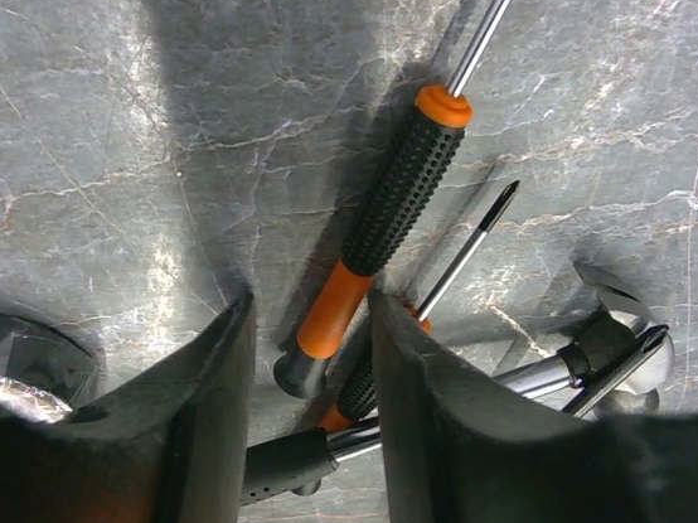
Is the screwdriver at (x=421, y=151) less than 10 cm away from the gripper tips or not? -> yes
